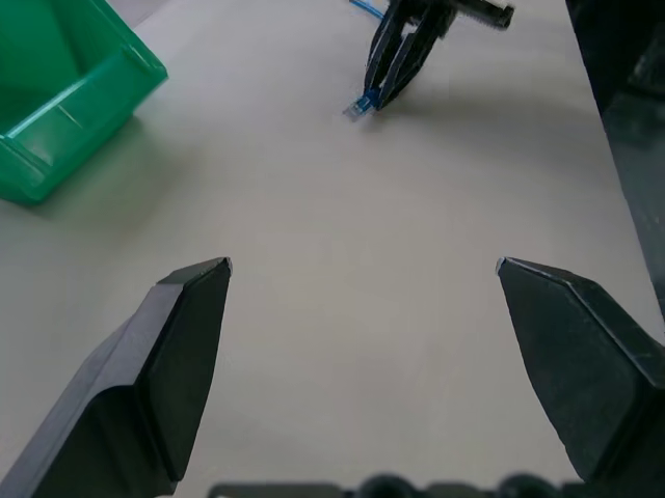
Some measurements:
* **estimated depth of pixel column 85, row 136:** 22.1 centimetres
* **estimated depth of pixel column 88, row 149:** 23.1 centimetres
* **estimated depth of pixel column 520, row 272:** 9.3 centimetres
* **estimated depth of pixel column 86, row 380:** 5.9 centimetres
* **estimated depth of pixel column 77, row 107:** 21.6 centimetres
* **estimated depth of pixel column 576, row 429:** 7.3 centimetres
